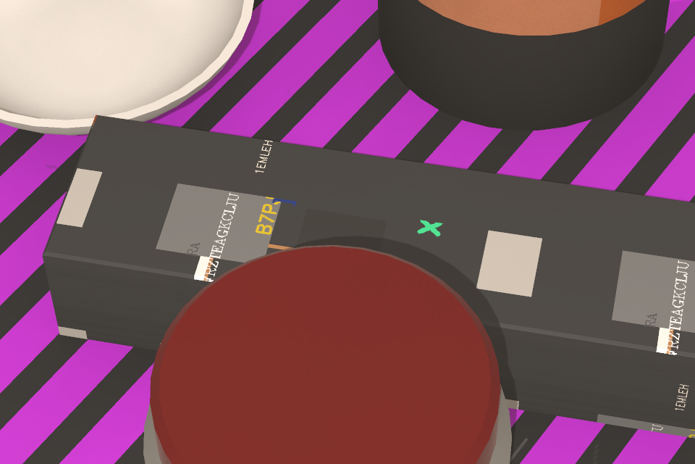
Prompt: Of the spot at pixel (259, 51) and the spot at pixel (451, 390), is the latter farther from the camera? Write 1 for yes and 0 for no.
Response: 0

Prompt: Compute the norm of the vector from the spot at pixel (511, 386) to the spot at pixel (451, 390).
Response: ~12.7 cm

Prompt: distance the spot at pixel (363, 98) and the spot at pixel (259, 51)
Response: ~3.7 cm

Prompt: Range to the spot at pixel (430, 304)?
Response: ~41.4 cm

